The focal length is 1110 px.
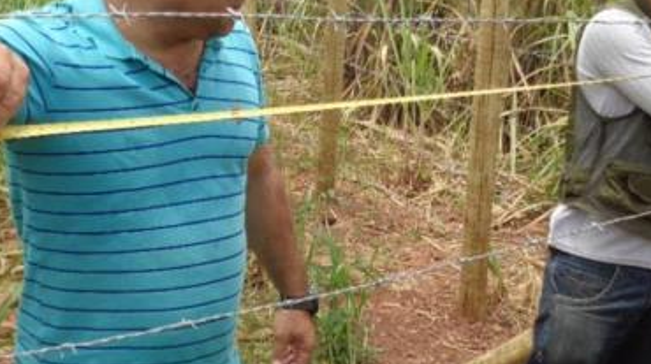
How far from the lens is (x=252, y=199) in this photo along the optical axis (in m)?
1.89

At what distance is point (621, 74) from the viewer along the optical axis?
208 centimetres

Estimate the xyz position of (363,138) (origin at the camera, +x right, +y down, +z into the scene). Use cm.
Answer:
(18, -21, 529)

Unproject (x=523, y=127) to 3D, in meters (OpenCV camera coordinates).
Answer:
(0.91, -0.25, 5.06)

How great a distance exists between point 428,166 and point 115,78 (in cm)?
358

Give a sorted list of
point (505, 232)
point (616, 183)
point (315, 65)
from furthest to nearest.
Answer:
point (315, 65)
point (505, 232)
point (616, 183)

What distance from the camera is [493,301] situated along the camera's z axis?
13.0ft

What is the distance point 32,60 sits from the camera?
4.58 feet

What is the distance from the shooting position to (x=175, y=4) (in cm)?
153

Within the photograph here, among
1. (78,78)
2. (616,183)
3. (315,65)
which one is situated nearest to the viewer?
(78,78)

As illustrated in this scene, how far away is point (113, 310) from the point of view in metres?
1.51

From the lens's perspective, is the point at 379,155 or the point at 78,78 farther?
the point at 379,155

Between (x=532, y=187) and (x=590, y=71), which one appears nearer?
(x=590, y=71)

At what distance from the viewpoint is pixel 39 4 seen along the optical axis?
10.1 ft

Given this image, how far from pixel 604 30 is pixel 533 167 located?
269cm

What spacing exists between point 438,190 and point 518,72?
0.67 m

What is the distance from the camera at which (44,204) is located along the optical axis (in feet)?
4.87

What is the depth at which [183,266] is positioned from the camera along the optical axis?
1.55m

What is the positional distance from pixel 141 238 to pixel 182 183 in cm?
10

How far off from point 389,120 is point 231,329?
3.86 metres

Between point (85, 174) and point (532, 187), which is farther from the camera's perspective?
point (532, 187)

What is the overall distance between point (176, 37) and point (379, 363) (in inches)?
80.2

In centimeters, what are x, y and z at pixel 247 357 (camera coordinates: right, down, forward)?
(-22, 51, 322)
